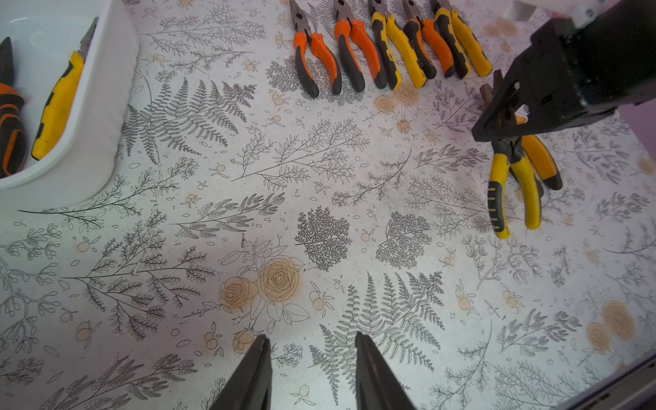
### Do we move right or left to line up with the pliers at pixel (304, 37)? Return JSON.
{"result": "left"}

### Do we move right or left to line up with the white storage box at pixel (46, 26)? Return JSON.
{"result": "left"}

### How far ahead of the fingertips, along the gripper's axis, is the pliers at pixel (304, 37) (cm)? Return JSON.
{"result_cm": 28.0}

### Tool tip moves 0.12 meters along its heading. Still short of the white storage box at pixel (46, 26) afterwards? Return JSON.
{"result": true}

